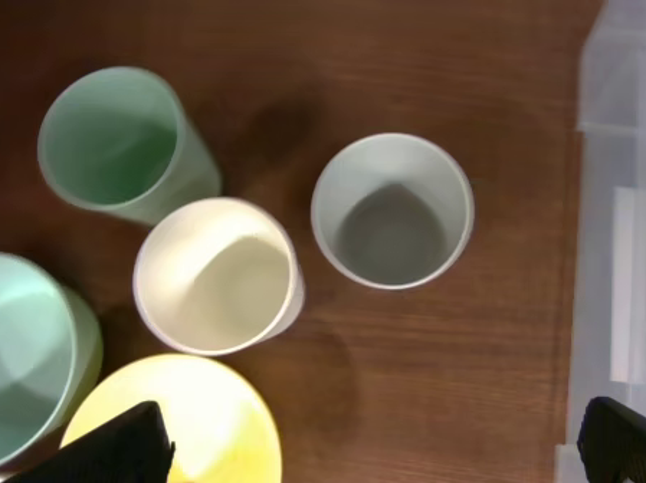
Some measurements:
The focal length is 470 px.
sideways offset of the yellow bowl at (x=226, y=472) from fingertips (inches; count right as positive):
-4
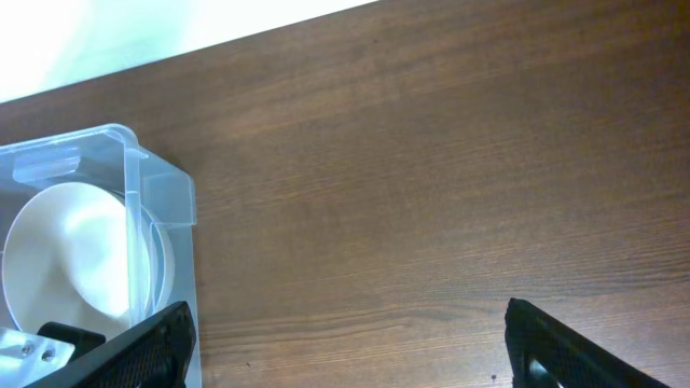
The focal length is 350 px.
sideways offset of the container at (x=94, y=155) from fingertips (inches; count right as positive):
-11
